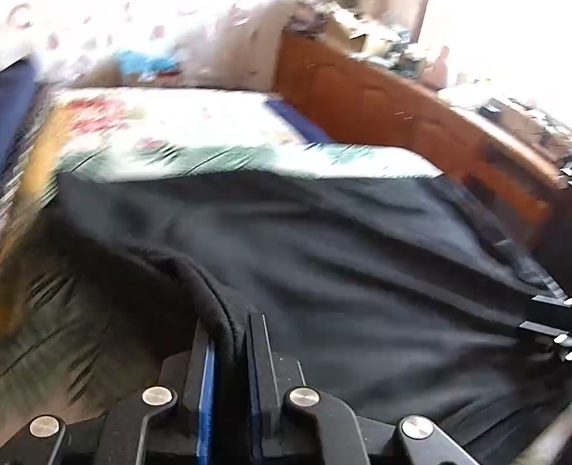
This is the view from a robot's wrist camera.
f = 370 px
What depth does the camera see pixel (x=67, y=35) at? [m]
Looks like 1.445m.
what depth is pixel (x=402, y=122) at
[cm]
Somewhere near 151.3cm.
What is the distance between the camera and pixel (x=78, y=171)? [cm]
About 30.8cm from the camera.
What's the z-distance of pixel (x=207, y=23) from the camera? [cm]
180.0cm, roughly.
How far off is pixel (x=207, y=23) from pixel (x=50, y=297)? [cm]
approx 204.5cm
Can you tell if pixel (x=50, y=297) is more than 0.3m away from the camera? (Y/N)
N
